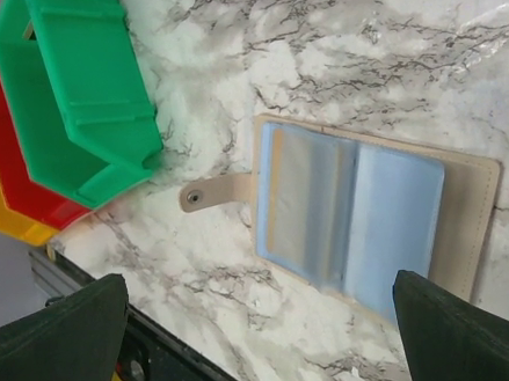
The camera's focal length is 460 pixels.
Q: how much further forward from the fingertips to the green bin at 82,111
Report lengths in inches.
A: 8.0 in
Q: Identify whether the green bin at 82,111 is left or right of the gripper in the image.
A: Left
